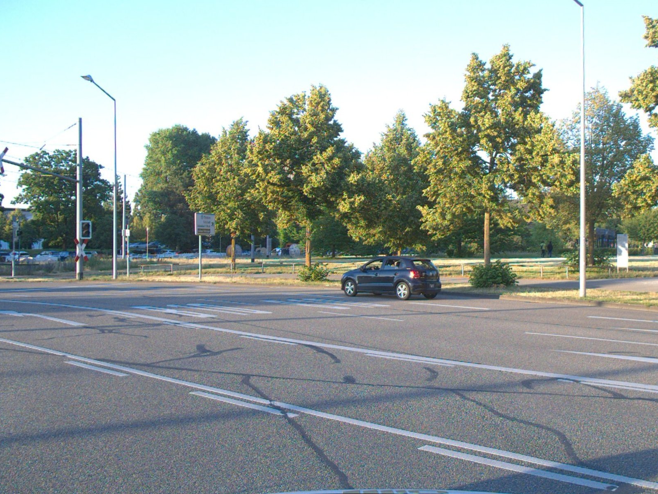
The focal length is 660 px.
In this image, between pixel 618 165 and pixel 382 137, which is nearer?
pixel 618 165

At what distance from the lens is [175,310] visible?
17503mm

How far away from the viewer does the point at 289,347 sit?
10.7 meters

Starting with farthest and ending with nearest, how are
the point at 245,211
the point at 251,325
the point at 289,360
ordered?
the point at 245,211
the point at 251,325
the point at 289,360

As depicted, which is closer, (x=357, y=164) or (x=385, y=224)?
(x=357, y=164)

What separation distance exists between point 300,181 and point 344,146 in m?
3.09

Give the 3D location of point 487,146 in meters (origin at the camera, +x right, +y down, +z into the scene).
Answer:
(5.92, -3.60, 24.61)

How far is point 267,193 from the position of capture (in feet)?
113

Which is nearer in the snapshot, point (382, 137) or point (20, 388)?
point (20, 388)

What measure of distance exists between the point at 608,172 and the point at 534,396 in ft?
84.6

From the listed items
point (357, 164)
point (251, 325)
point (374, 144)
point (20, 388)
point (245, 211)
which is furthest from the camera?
point (245, 211)

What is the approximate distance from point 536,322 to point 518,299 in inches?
317

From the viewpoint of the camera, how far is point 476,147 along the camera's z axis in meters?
28.2

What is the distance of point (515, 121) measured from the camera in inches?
1007

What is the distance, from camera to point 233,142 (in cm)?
4474

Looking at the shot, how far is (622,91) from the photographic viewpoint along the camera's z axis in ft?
69.0

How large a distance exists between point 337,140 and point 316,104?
1984 mm

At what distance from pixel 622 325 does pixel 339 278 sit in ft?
74.6

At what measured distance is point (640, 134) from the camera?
3275 cm

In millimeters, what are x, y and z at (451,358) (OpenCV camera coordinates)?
(1773, 1545, 9566)

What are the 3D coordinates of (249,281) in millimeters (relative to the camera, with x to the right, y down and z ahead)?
(-4104, 1703, 34680)

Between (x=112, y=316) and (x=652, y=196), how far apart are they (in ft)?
53.1

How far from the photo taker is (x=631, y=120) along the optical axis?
3117 centimetres
